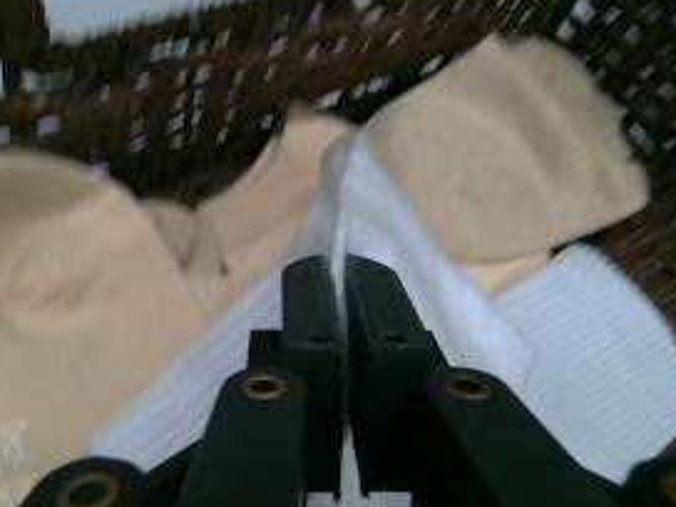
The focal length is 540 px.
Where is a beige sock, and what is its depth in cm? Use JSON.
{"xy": [500, 142], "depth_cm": 20.4}
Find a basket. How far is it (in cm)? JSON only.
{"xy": [155, 100], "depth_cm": 16.2}
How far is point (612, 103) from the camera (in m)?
0.238
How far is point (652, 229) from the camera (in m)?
0.217
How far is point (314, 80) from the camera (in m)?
0.190
